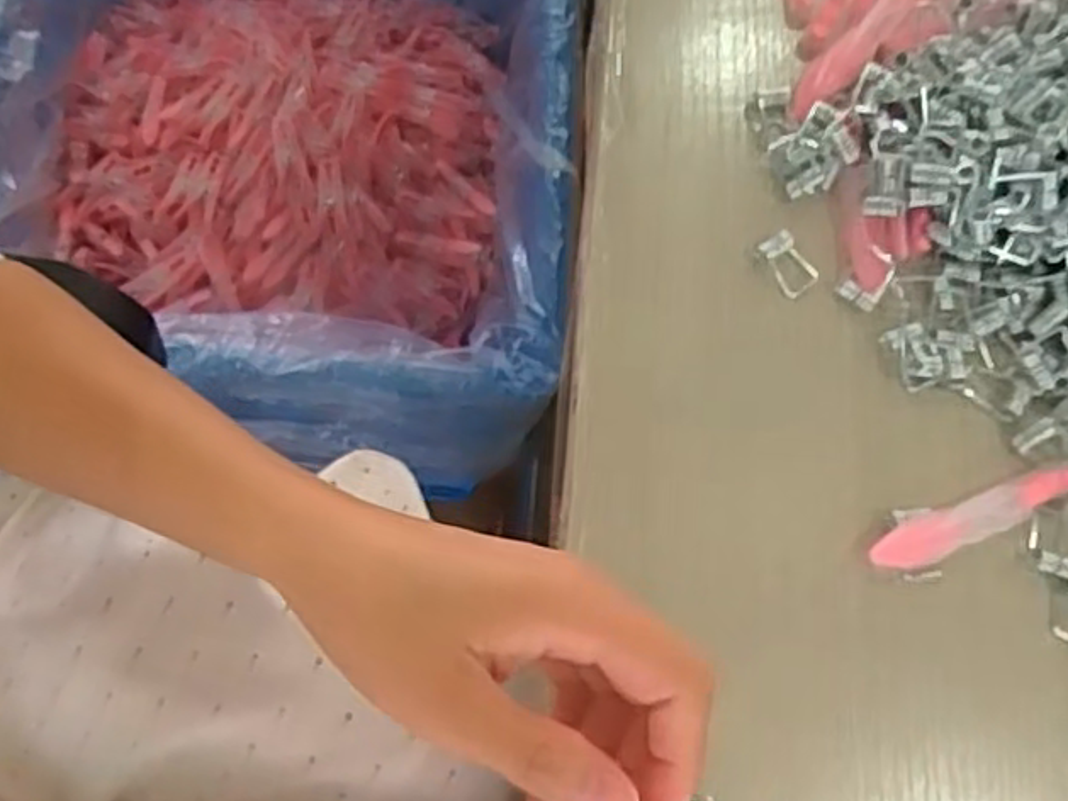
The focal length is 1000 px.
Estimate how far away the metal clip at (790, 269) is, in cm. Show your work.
Endpoints: (764, 238), (806, 293)
Actual size ~ 2.5 cm
Size in the image = sqrt((806 - 764)**2 + (293 - 238)**2) = 69 px
Distance from the camera = focal length * actual size / size in the image = 1000 * 2.5 / 69 = 36.2 cm
